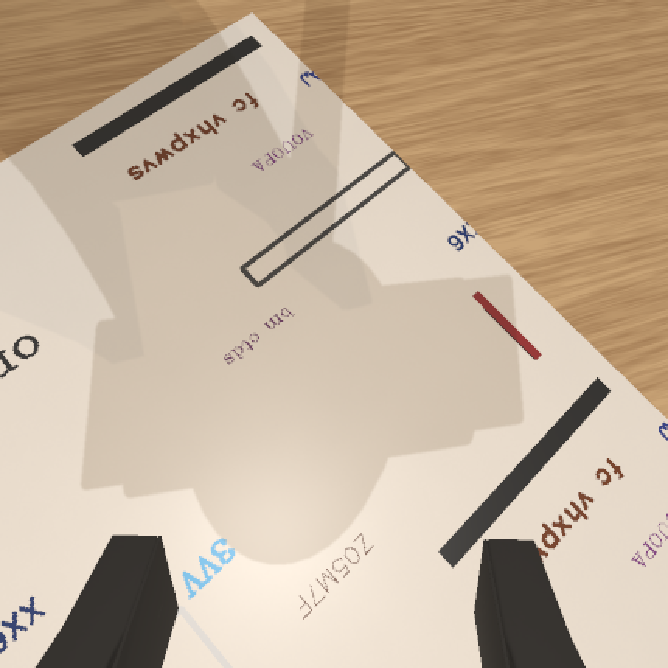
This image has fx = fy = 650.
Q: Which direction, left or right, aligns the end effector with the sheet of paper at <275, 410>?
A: left
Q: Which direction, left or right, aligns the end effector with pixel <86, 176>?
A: left
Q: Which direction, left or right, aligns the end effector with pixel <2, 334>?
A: left
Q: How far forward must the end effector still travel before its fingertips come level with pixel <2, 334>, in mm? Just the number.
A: 71
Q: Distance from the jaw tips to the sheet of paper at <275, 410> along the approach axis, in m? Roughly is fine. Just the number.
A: 0.06
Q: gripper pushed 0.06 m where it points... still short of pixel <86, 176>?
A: yes
